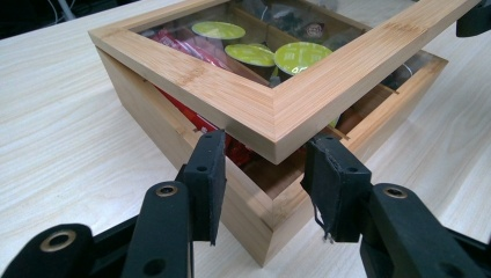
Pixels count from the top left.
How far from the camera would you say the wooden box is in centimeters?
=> About 14.1 cm.
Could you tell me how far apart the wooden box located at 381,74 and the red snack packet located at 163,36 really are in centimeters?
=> 18.5 cm
